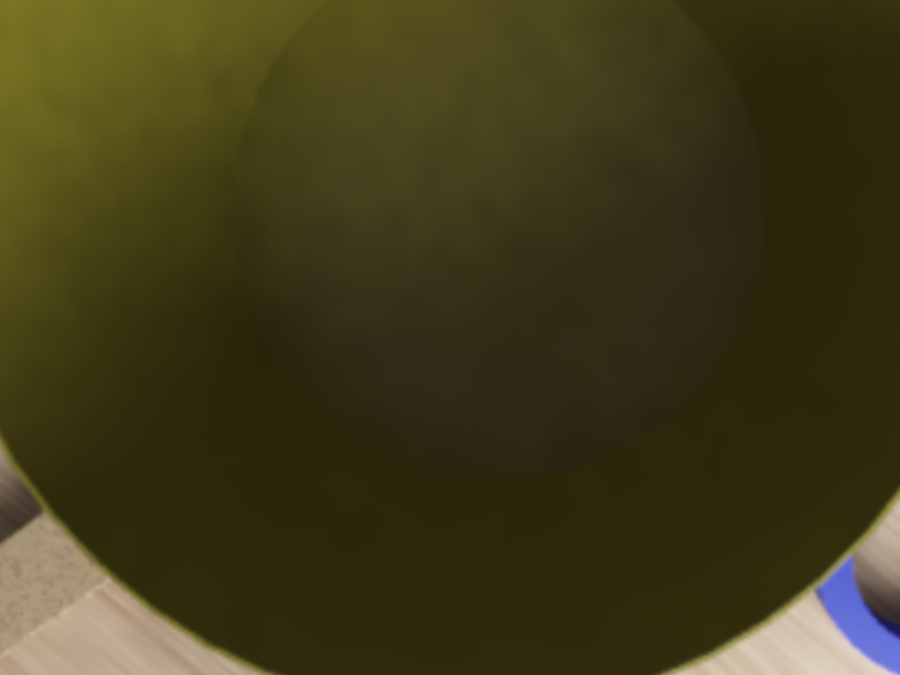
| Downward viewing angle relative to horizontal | 81 deg |
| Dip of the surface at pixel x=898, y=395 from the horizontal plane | 88 deg |
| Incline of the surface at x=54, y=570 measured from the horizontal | 0 deg |
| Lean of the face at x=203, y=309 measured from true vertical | 21 deg |
